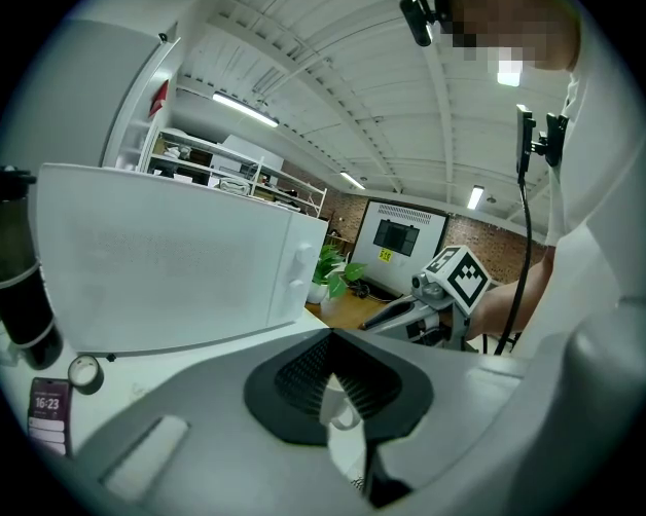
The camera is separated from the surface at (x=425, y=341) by 20.0 cm.
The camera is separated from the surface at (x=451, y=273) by 15.6 cm.
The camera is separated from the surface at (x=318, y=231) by 30.9 cm.
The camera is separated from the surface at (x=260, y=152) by 368.9 cm.
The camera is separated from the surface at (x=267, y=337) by 29.7 cm.
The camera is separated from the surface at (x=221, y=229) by 18.4 cm.
